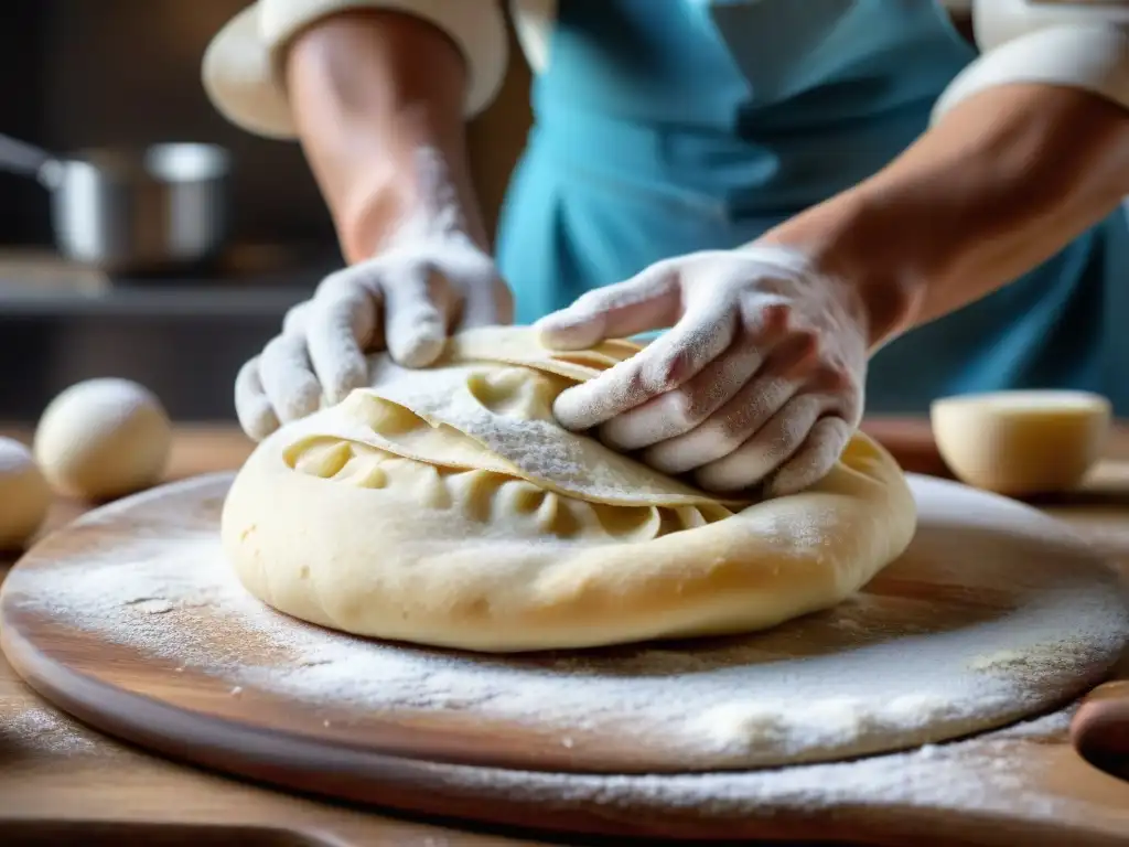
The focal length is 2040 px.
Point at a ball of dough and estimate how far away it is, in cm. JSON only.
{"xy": [531, 520], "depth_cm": 80.9}
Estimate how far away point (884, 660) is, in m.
0.770
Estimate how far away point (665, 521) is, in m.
0.824
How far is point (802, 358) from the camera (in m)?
0.850
